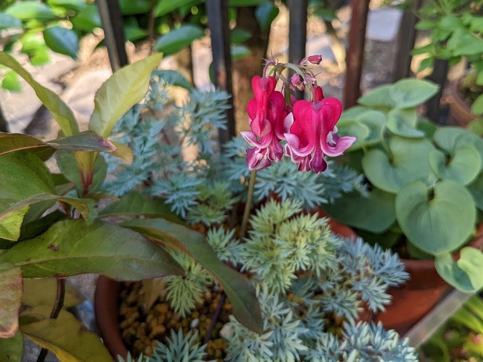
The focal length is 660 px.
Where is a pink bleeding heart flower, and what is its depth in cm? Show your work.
Position in the image: (268, 129)
Opposite edges: (261, 168), (269, 77)
Size in pixels = sqrt((269 - 261)^2 + (168 - 77)^2) = 91 px
Physical size: about 3.7 cm
Distance from the camera = focal length * physical size / size in pixels = 660 * 3.7 / 91 = 26.8 cm
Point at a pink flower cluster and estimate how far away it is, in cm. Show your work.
Position in the image: (292, 125)
Opposite edges: (247, 108), (349, 146)
Size in pixels = sqrt((349 - 247)^2 + (146 - 108)^2) = 109 px
Physical size: about 4.4 cm
Distance from the camera = focal length * physical size / size in pixels = 660 * 4.4 / 109 = 26.6 cm
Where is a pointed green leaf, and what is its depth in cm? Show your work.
Position in the image: (209, 263)
Opposite edges: (136, 219), (263, 328)
Size in pixels = sqrt((263 - 136)^2 + (328 - 219)^2) = 167 px
Physical size: about 7.4 cm
Distance from the camera = focal length * physical size / size in pixels = 660 * 7.4 / 167 = 29.2 cm
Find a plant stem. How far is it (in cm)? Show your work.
Position in the image: (248, 204)
Opposite edges: (241, 238), (254, 170)
Size in pixels = sqrt((254 - 241)^2 + (238 - 170)^2) = 69 px
Physical size: about 3.5 cm
Distance from the camera = focal length * physical size / size in pixels = 660 * 3.5 / 69 = 33.5 cm
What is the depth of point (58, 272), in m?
0.27
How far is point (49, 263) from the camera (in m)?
0.28
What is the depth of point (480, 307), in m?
0.39
